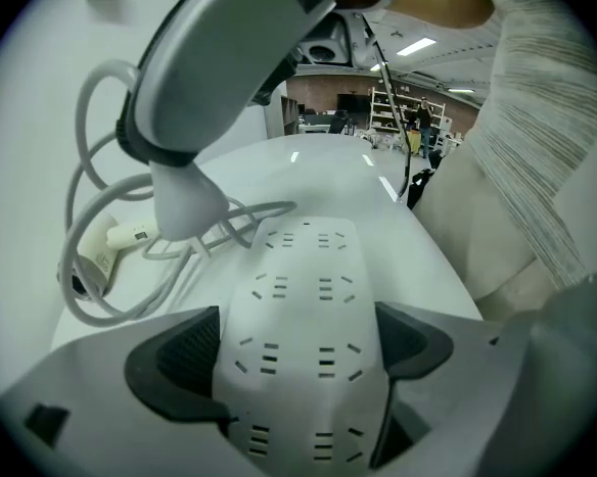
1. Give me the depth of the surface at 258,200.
The camera is 22.4cm from the surface at 258,200.
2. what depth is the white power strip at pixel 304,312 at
8.5cm from the camera.
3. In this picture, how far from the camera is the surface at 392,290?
It's 11.4cm away.
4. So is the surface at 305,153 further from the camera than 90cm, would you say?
nope
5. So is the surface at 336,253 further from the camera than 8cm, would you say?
yep
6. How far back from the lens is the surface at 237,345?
7.1cm or so.
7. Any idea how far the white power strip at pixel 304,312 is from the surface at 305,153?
About 44.3cm, straight-line.
